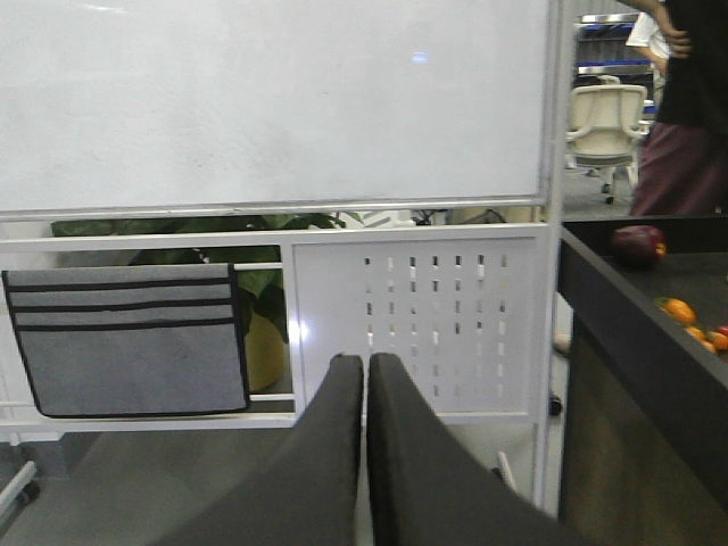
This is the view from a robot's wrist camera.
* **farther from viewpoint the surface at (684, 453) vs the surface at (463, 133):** surface at (463, 133)
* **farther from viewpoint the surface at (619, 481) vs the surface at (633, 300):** surface at (619, 481)
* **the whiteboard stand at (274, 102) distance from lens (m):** 0.89
